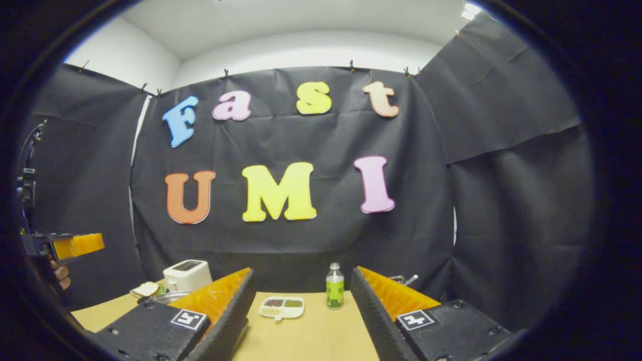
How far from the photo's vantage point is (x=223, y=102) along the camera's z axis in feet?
3.264

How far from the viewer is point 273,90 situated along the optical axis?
1072mm

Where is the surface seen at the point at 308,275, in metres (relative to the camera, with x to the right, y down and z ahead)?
(-0.052, 0.514, 0.834)

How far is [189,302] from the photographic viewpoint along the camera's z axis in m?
0.070

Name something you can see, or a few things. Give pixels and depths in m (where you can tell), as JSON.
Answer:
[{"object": "bread slice", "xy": [145, 289]}, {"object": "small white divided dish", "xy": [281, 307], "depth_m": 0.549}, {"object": "green bottle", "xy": [334, 288], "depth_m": 0.553}]

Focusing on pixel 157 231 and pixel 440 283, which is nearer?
pixel 157 231

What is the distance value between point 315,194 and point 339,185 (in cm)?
12.9

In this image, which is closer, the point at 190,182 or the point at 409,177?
the point at 190,182

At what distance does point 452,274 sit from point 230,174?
1.370 m

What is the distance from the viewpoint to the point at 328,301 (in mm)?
558

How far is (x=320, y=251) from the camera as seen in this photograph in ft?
2.819

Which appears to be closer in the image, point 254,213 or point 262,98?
point 254,213

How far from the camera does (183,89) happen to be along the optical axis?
98.7 cm

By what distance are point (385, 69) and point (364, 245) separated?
1379 millimetres

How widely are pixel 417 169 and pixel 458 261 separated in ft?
2.037

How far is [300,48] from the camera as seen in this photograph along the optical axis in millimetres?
1443

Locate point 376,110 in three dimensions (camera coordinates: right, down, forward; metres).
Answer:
(0.338, -0.475, 1.066)

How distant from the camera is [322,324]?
45.7 centimetres
